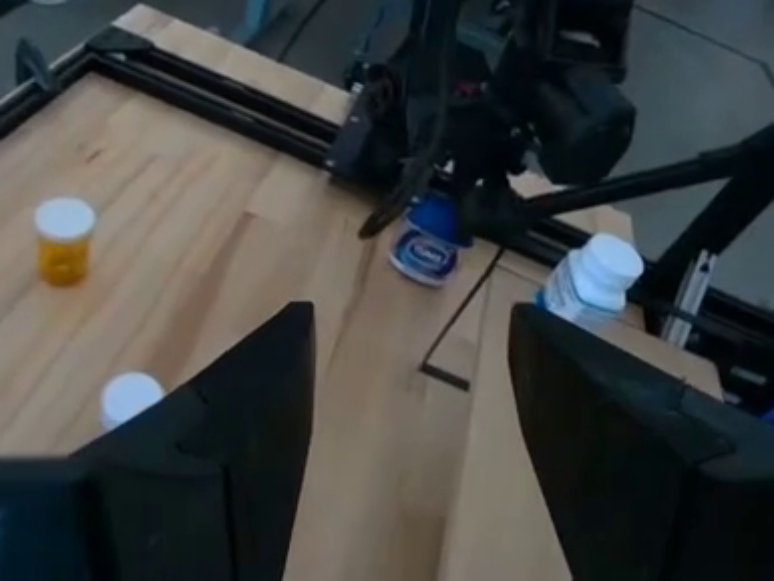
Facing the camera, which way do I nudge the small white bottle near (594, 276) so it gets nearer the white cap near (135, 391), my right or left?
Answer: Right
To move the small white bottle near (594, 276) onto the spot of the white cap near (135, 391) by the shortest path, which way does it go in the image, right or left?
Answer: Left
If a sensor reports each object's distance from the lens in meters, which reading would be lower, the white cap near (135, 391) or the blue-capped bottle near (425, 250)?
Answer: The white cap
